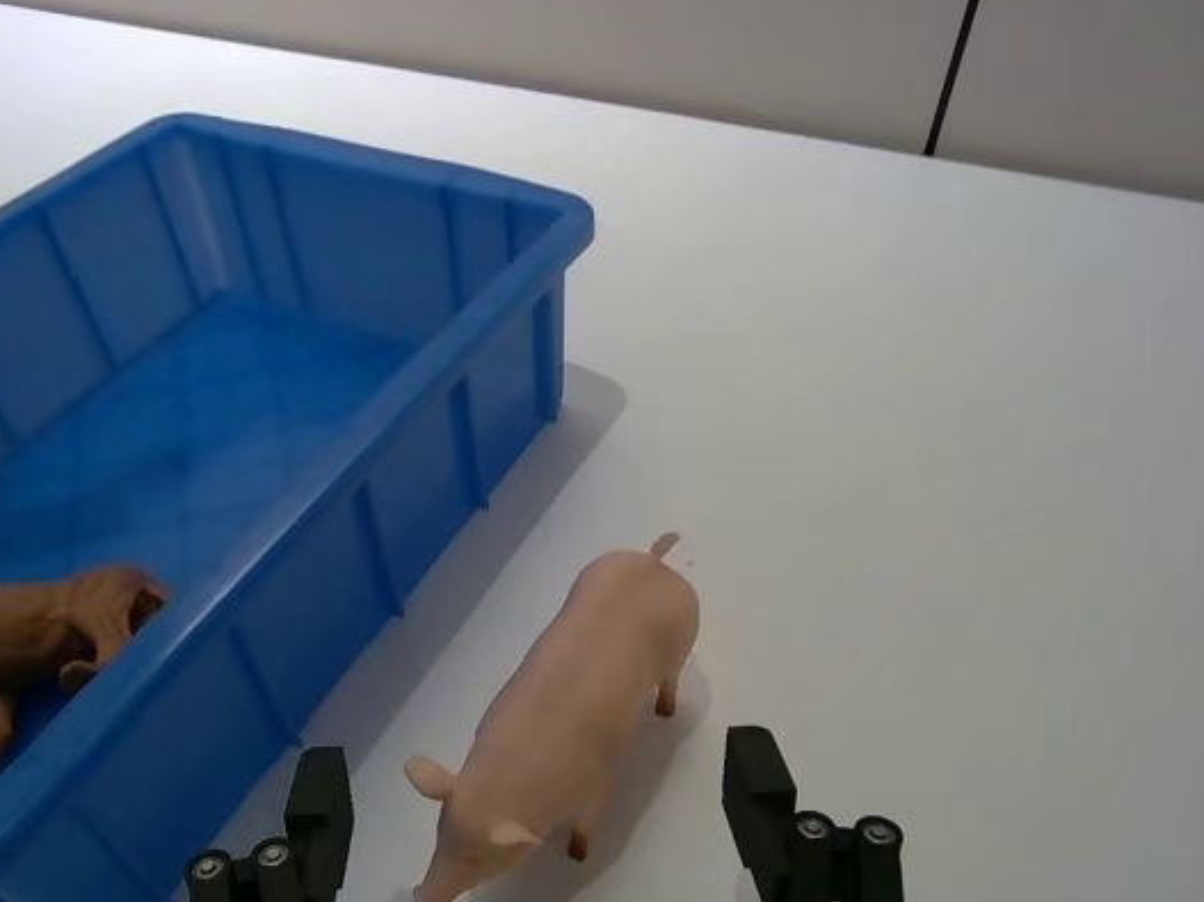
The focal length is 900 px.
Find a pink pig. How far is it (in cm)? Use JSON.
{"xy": [563, 709], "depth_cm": 18.2}
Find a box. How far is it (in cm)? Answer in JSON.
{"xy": [352, 158], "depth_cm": 30.0}
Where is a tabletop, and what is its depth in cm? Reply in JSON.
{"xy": [974, 448], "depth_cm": 29.5}
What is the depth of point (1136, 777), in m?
0.22
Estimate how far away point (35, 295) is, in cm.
29.8
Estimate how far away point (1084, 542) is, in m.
0.27
